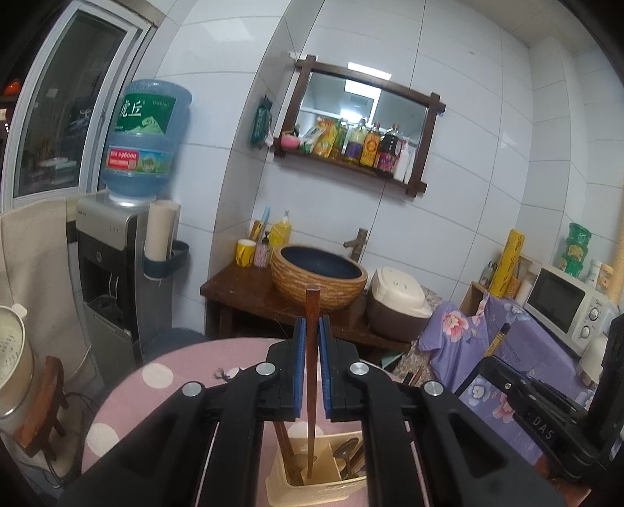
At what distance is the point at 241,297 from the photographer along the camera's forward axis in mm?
803

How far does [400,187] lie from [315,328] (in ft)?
3.691

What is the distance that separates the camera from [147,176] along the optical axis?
22.69 inches

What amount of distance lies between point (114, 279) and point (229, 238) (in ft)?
1.669

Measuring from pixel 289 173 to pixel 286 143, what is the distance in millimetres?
164

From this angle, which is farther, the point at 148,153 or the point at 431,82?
the point at 431,82

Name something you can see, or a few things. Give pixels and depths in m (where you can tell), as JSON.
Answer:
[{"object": "pink polka-dot table", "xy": [156, 386], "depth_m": 0.354}, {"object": "cream utensil holder", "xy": [312, 490]}, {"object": "brown wooden chopstick", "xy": [311, 351], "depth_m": 0.117}]

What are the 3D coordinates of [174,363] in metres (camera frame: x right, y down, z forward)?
(-0.307, 0.226, 0.432)

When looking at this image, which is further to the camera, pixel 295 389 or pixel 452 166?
pixel 452 166

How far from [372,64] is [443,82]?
0.400m

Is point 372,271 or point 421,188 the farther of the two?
point 372,271

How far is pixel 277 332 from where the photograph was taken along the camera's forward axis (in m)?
0.902

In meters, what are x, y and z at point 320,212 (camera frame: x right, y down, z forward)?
(0.039, -0.239, 1.148)

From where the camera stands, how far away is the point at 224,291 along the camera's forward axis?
0.808 m

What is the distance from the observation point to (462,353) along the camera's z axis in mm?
727

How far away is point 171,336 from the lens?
2.738 feet

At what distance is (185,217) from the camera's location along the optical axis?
0.788 metres

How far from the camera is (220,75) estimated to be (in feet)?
2.049
